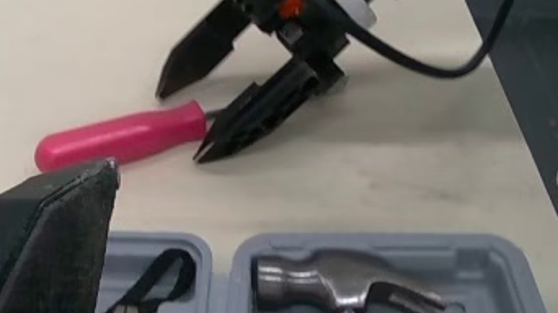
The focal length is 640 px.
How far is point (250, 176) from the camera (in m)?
0.316
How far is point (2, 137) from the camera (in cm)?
33.8
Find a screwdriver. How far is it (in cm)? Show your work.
Position in the image: (137, 136)
Opposite edges: (36, 161), (212, 117)
Size in pixels = √((212 - 36)² + (161 - 117)²) = 181 px
Physical size ≈ 9.0 cm
Depth = focal length · physical size / size in pixels = 640 · 9.0 / 181 = 31.8 cm
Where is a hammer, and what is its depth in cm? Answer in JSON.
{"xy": [336, 282], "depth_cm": 24.8}
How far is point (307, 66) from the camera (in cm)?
30.9
